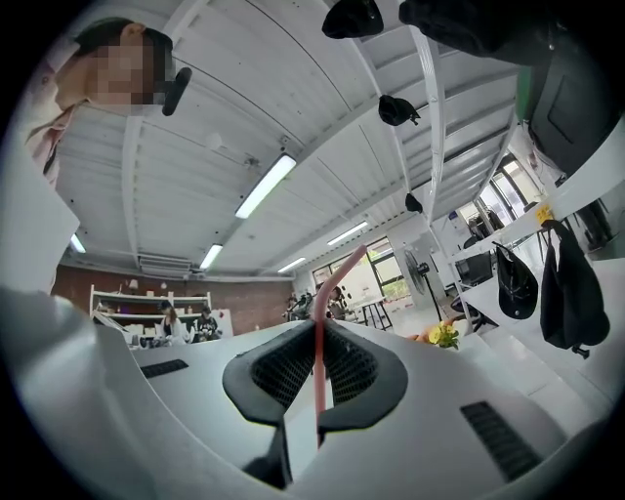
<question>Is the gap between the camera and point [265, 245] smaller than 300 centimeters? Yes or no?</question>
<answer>no</answer>
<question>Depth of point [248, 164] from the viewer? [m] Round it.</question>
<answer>Maybe 1.38 meters.</answer>
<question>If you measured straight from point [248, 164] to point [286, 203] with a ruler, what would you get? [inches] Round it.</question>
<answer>Straight line: 52 inches.</answer>
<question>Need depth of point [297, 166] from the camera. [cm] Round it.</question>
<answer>Somewhere near 178 centimeters.</answer>
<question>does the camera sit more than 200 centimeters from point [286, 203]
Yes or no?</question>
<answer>yes</answer>
